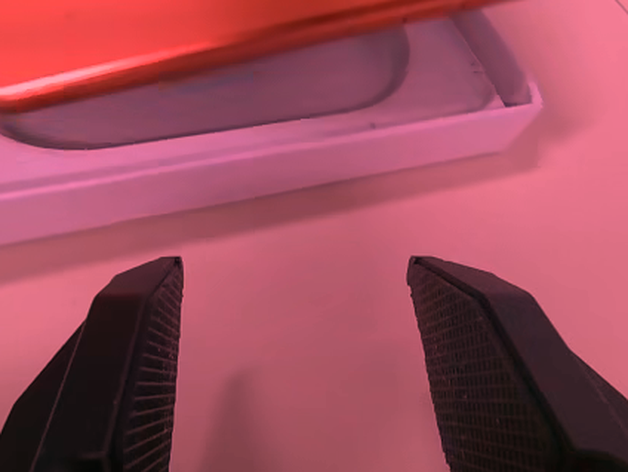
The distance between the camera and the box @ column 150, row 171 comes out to 13.4 centimetres.
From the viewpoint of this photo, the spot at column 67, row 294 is 13.9 centimetres away.
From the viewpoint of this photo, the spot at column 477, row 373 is 7.7 centimetres away.
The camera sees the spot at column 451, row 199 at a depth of 19.1 centimetres.
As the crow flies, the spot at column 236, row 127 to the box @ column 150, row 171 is 3.2 centimetres.
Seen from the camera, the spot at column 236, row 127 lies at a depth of 15.7 centimetres.
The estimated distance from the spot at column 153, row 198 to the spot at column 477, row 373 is 9.3 centimetres.
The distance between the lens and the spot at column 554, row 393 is 6.5 centimetres.
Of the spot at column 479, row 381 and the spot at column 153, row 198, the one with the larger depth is the spot at column 153, row 198.
